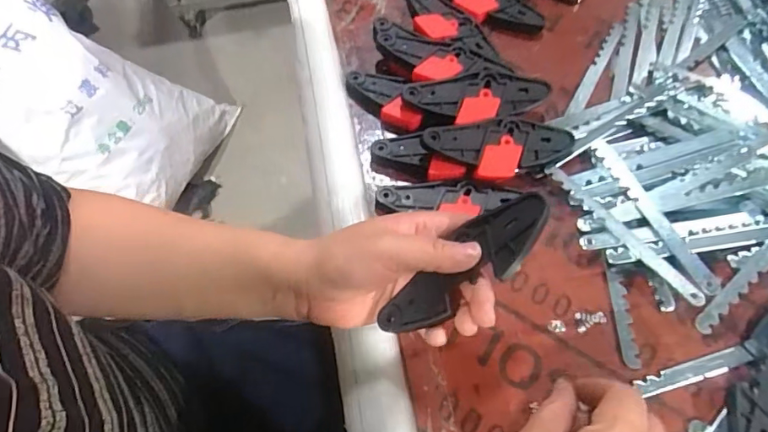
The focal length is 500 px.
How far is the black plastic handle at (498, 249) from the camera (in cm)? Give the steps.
Endpoints: (378, 325), (549, 207)
Actual size ≈ 12.7 cm
Size in pixels = √((549 − 378)² + (325 − 207)²) = 208 px
Distance = focal length × actual size ÷ size in pixels = 500 × 12.7 ÷ 208 = 30.5 cm
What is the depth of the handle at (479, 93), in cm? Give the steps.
Endpoints: (410, 106), (548, 83)
Actual size ≈ 11.9 cm
Size in pixels = √((548 − 410)² + (106 − 83)²) = 140 px
Distance = focal length × actual size ÷ size in pixels = 500 × 11.9 ÷ 140 = 42.5 cm
